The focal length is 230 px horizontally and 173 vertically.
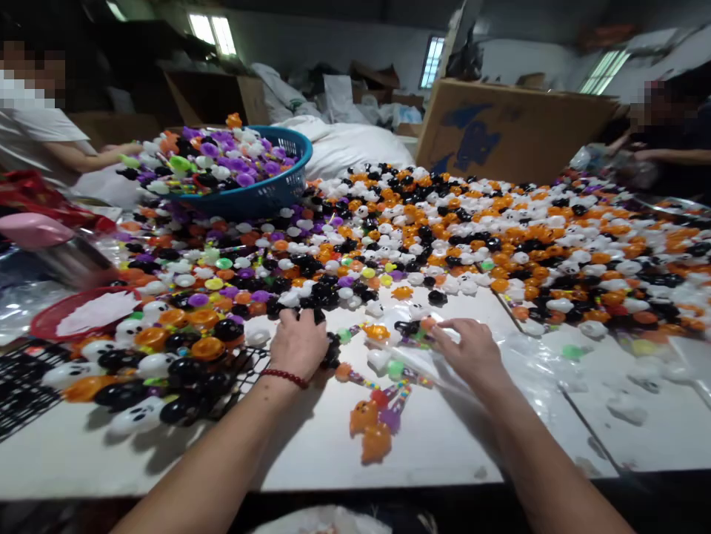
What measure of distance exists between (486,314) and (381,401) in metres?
0.326

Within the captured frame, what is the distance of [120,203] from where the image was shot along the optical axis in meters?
0.717

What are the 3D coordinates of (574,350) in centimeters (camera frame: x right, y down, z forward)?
(42.5, 21.6, 43.4)

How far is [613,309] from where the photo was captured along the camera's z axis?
484mm

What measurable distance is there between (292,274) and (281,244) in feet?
0.306

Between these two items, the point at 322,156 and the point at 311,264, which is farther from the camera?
the point at 322,156

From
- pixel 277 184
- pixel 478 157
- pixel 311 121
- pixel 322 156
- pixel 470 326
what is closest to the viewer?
pixel 470 326

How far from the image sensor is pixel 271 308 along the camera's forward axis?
47.6 centimetres

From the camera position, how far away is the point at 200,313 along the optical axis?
356mm

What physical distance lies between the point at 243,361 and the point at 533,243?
758 millimetres

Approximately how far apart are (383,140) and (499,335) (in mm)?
967

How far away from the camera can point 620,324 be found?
46.2 centimetres

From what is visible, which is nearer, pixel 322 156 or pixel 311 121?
pixel 322 156

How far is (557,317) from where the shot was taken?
18.93 inches

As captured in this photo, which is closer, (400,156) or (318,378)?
(318,378)

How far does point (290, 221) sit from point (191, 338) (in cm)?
42.3

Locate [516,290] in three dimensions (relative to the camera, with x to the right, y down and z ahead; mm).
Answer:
(383, 74, 542)

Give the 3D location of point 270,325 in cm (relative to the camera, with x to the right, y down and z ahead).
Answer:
(-16.4, 15.0, 45.8)

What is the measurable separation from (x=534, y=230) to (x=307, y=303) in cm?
64.9

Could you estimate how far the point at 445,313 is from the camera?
502 millimetres

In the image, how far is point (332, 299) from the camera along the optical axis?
50.3cm

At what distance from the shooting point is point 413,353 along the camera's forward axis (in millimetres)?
412

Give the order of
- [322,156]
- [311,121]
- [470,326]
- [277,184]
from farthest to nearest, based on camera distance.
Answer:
[311,121] → [322,156] → [277,184] → [470,326]
